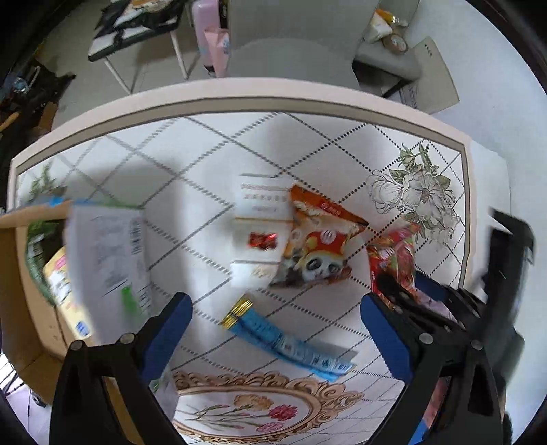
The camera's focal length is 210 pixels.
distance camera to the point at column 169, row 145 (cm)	17.9
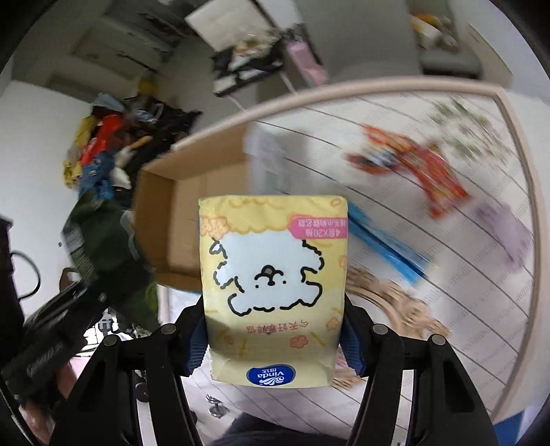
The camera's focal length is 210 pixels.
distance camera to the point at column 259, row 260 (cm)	8.4
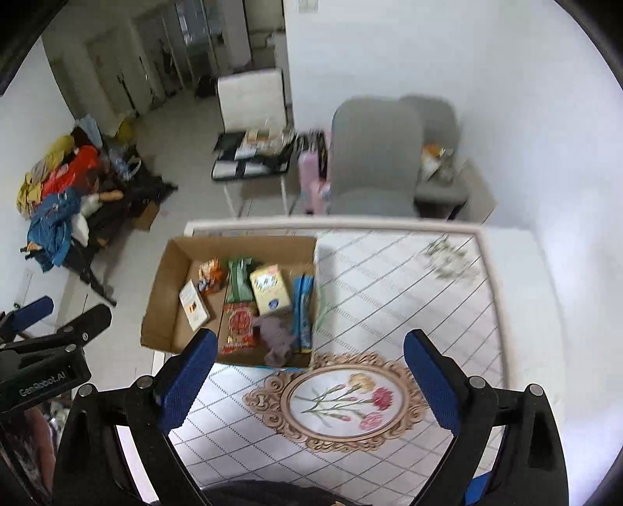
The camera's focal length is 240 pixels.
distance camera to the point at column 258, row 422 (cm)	39.3
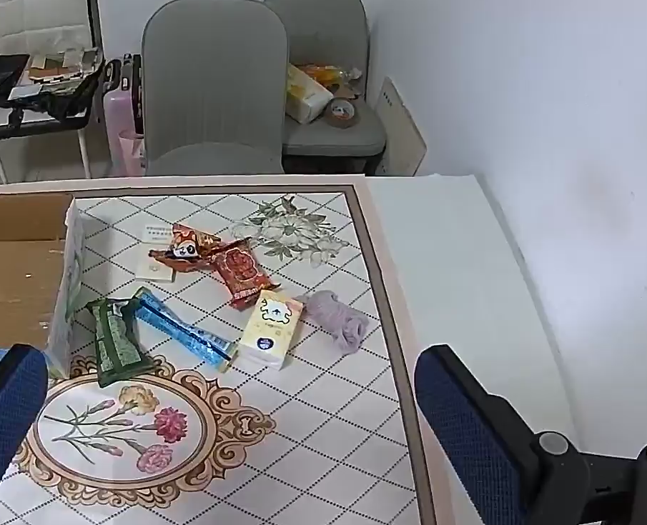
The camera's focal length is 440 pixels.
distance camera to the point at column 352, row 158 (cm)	146.6
